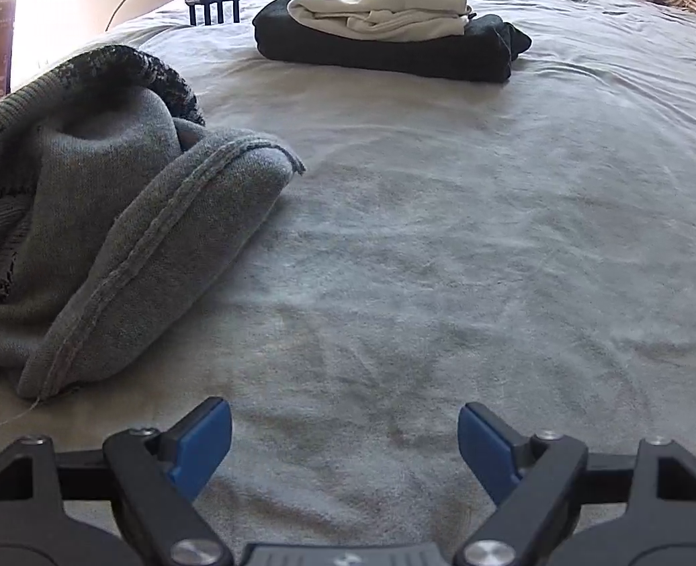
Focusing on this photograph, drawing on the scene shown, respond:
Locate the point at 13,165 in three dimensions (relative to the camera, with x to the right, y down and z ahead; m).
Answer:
(-0.151, -0.053, 0.184)

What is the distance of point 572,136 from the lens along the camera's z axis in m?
0.355

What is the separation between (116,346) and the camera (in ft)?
0.575

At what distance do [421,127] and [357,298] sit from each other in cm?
18.5

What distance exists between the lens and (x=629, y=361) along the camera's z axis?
0.189 meters

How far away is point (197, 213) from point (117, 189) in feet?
0.125

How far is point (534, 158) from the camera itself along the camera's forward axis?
32.5 cm

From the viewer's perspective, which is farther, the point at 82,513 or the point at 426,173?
the point at 426,173

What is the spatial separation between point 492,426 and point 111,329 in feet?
0.460

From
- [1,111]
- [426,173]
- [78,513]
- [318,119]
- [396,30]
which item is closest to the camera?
[78,513]

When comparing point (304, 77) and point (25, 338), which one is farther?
point (304, 77)

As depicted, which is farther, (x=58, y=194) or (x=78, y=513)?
(x=58, y=194)

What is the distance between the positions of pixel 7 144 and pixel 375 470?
0.665 feet

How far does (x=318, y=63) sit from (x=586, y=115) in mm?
267

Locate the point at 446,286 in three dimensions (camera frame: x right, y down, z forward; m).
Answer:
(0.045, 0.002, 0.227)

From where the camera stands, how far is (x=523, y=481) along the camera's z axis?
73mm

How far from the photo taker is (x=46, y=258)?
0.599 feet

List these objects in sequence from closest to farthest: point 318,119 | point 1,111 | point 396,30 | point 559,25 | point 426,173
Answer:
point 1,111 < point 426,173 < point 318,119 < point 396,30 < point 559,25

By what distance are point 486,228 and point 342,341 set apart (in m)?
0.113

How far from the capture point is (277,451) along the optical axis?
0.163 m

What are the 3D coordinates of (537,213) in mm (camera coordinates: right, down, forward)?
(110, -40, 274)

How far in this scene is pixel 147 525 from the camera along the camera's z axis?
0.060 metres

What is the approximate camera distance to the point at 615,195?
29.2 cm
